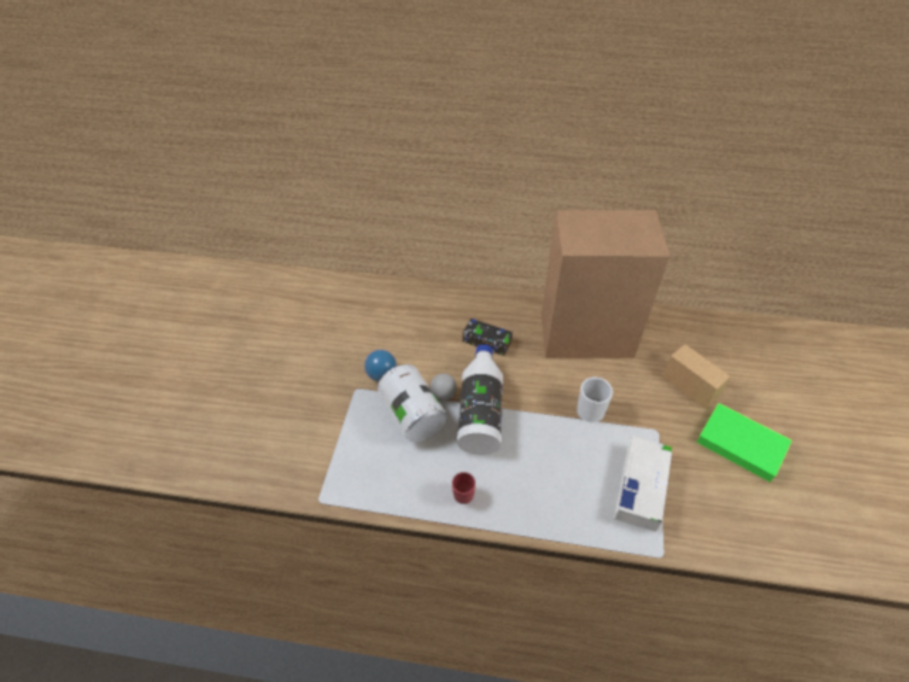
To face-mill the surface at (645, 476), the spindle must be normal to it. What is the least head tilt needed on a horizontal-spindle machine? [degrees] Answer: 90 degrees
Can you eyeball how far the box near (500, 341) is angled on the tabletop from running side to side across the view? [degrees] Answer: 24 degrees
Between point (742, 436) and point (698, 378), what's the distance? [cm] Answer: 11.2 cm
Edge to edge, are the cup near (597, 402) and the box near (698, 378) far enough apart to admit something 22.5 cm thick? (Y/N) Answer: N
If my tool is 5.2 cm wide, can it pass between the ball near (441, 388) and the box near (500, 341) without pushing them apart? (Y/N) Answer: Y
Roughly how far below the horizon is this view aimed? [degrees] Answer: 51 degrees
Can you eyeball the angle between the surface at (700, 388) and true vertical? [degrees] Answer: 1 degree
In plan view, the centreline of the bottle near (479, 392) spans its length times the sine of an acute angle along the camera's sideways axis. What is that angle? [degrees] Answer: 5 degrees
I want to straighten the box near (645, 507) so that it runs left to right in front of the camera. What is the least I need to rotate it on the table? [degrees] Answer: 71 degrees
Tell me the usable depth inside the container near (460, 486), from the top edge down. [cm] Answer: 3.5 cm
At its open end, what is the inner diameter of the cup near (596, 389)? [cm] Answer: 4.6 cm
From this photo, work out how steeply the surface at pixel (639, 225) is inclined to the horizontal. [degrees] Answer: 0 degrees
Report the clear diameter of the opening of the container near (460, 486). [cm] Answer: 3.4 cm
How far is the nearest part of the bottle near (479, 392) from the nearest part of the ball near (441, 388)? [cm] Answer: 1.0 cm
